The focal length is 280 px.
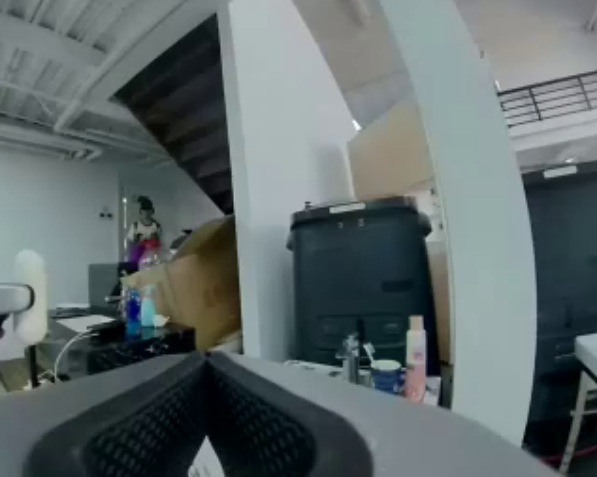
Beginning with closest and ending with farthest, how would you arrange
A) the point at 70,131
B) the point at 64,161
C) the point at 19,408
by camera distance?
1. the point at 19,408
2. the point at 70,131
3. the point at 64,161

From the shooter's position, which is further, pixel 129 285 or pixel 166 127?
pixel 166 127

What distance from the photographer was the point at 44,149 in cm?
234.0

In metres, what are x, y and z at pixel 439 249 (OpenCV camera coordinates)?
(0.916, 0.078, 1.881)

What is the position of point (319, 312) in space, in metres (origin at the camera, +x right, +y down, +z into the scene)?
(0.087, 0.286, 1.140)

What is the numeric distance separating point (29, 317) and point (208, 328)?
44.89 inches

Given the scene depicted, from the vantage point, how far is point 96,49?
156.8cm

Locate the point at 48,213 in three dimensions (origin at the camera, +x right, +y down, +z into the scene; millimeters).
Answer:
(-2808, -248, 2419)

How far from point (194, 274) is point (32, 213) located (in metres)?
2.648

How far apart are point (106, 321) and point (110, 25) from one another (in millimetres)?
1990

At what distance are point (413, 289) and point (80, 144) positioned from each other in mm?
3355

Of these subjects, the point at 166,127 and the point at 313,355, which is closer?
the point at 313,355

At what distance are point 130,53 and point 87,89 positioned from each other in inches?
23.76

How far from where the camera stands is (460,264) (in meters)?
0.726

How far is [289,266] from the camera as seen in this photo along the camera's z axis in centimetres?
150.3

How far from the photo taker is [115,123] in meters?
2.483

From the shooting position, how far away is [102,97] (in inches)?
73.53

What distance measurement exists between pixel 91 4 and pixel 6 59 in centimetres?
99.2

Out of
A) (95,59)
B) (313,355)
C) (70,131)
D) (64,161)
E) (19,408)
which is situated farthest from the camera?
(64,161)

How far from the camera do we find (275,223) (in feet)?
4.722

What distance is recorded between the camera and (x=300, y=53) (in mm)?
2239

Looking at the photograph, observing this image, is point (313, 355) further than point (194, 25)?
No

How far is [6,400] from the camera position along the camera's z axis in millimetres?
46
